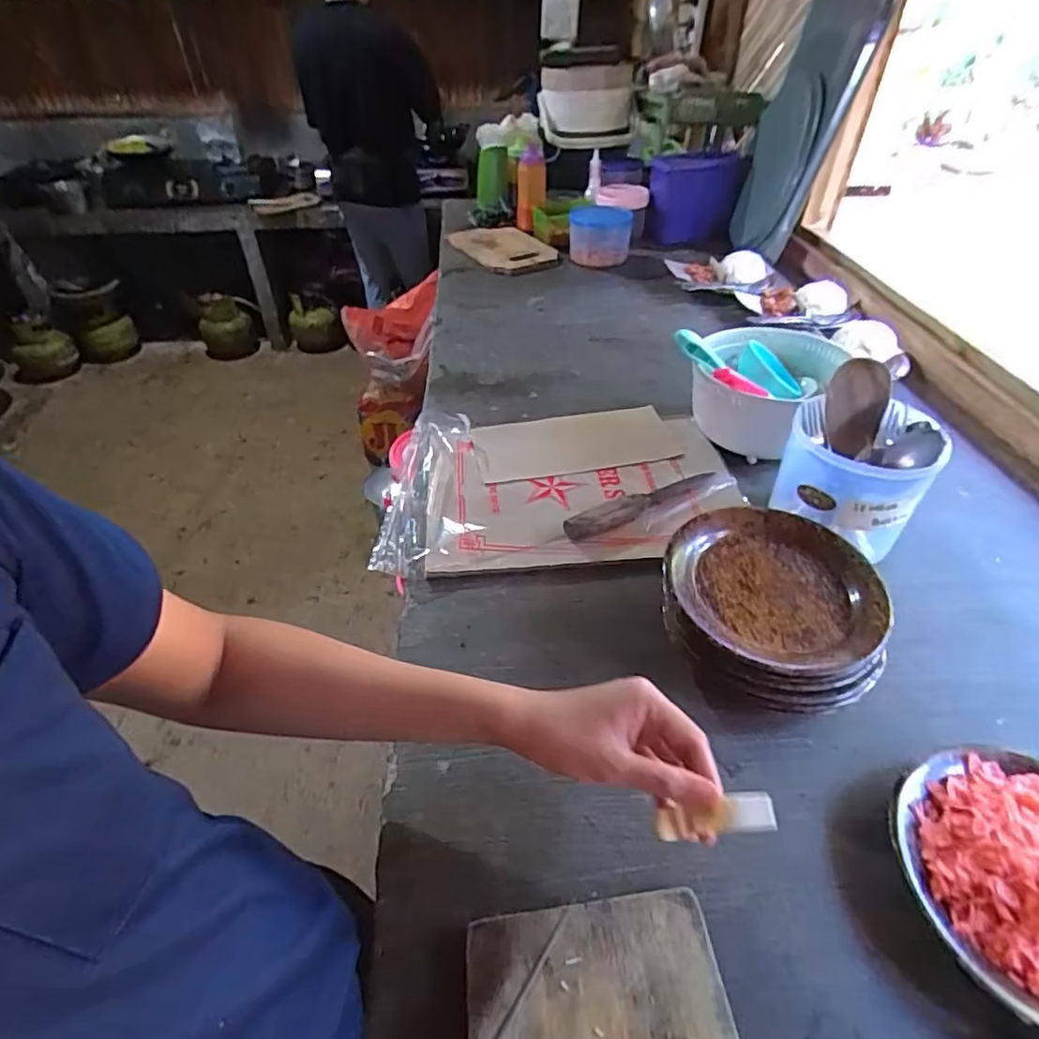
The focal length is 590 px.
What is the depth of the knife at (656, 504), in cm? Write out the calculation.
Opposite edges: (563, 534), (726, 474)
Real size parallel to the image plane ≈ 20.5 cm
Size in the image = √((726 - 563)² + (534 - 474)²) = 174 px
Distance = focal length · real size / size in the image = 590 · 20.5 / 174 = 69.5 cm
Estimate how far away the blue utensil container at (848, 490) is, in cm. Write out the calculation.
Opposite edges: (792, 423), (925, 497)
Real size parallel to the image plane ≈ 16.3 cm
Size in the image = √((925 - 792)² + (497 - 423)²) = 152 px
Distance = focal length · real size / size in the image = 590 · 16.3 / 152 = 63.3 cm
